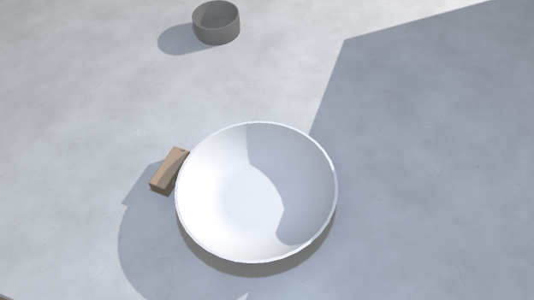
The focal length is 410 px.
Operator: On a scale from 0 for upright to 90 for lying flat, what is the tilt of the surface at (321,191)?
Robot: 47°
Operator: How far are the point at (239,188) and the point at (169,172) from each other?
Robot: 0.08 m
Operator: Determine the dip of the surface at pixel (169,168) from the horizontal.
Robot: 0°
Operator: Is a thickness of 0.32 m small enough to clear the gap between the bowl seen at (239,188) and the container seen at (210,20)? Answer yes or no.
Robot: No
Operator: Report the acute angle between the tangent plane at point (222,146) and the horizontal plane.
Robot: 46°
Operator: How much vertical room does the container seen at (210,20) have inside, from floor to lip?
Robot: 0.03 m
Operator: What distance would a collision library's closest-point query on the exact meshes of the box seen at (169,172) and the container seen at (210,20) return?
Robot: 0.20 m
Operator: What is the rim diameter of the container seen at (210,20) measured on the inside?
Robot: 0.07 m
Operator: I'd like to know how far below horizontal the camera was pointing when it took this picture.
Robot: 55°
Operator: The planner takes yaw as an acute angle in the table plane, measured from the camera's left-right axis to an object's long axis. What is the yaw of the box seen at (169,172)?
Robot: 66°
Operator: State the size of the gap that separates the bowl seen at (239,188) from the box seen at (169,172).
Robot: 0.02 m
